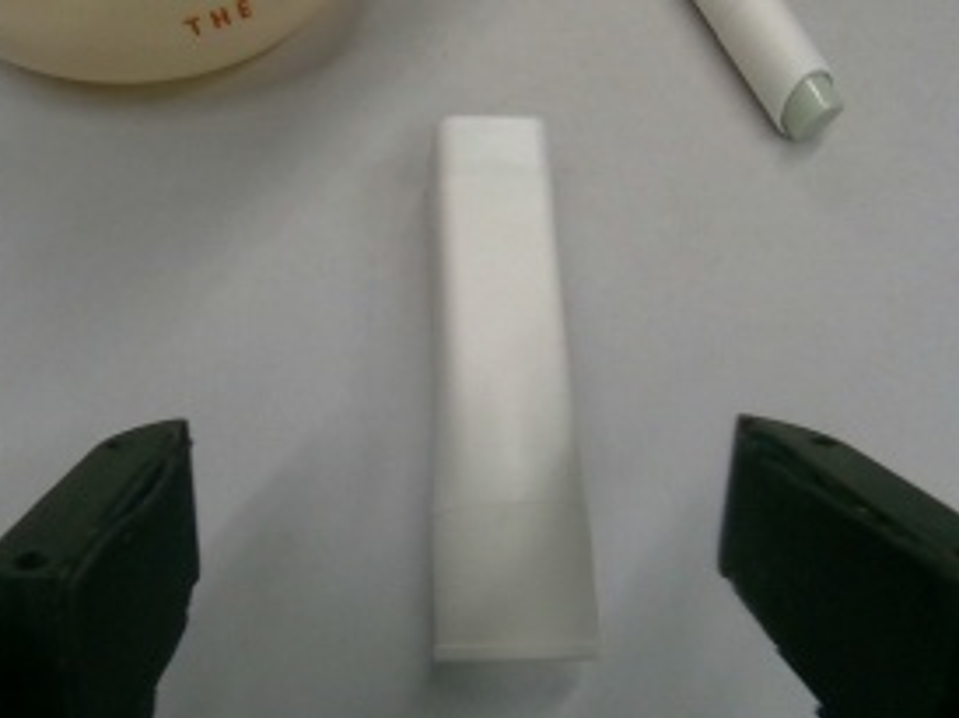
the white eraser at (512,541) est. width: 2.0 cm
